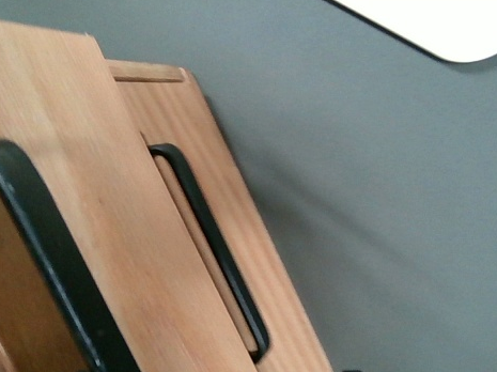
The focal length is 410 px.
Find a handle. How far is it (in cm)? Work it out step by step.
Position in the image: (168, 151)
Edge pixels: (163, 144), (265, 352)
Apparent size = sqrt((265 - 163)**2 + (352 - 144)**2) = 232 px
Actual size ~ 15.9 cm
Distance from the camera = focal length * actual size / apparent size = 410 * 15.9 / 232 = 28.1 cm
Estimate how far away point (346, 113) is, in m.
0.340
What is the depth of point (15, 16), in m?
0.475
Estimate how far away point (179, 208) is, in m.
0.277
